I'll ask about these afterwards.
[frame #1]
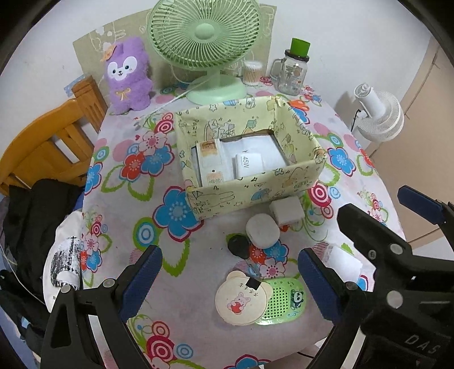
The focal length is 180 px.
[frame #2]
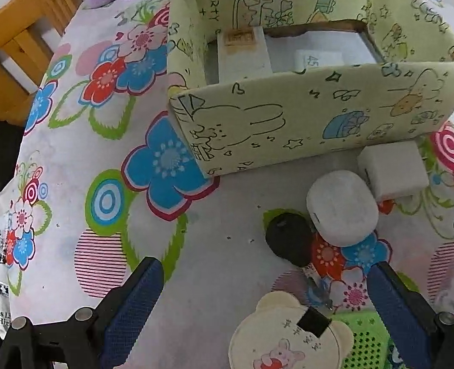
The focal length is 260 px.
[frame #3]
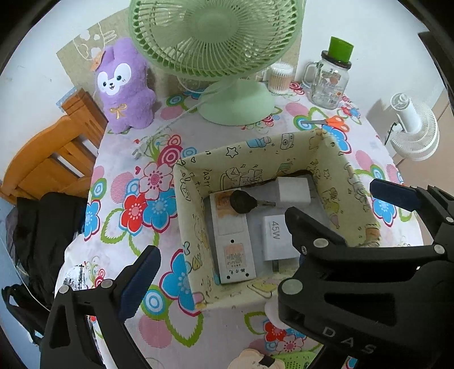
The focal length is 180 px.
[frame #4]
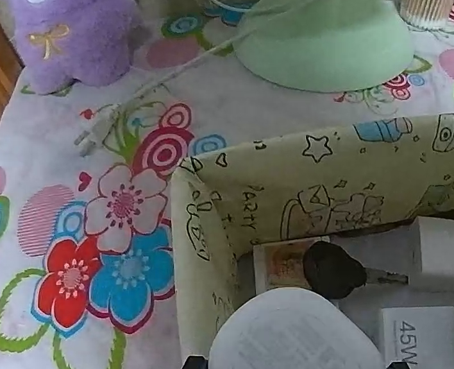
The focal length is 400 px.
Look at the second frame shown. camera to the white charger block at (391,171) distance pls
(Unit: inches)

6.2 inches

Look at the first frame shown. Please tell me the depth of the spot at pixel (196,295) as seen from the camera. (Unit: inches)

8.8 inches

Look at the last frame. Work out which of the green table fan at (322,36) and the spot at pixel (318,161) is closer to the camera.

The spot at pixel (318,161)

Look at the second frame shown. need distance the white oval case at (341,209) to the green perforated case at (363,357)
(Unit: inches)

4.2 inches

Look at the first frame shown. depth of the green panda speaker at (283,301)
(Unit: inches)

8.4 inches

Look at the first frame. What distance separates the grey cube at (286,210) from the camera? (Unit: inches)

10.2 inches

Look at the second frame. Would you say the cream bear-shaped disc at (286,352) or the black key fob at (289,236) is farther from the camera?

The black key fob

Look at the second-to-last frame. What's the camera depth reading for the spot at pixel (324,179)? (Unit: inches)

8.5 inches

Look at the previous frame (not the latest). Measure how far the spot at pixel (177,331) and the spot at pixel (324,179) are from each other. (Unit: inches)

11.9 inches

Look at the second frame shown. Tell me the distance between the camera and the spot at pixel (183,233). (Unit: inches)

7.5 inches

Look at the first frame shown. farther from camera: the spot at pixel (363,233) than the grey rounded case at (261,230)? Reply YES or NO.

NO

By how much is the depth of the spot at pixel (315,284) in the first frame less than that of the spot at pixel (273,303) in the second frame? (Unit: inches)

2.9 inches

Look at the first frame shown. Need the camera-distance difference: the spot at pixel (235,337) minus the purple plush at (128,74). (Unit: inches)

-4.3 inches

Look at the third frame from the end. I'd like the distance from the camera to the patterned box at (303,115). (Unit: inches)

5.2 inches

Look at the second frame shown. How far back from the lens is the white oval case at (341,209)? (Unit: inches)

6.3 inches

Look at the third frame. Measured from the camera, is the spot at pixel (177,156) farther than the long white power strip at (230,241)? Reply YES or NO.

YES

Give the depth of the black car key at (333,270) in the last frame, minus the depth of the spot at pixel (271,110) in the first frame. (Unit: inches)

-3.9 inches

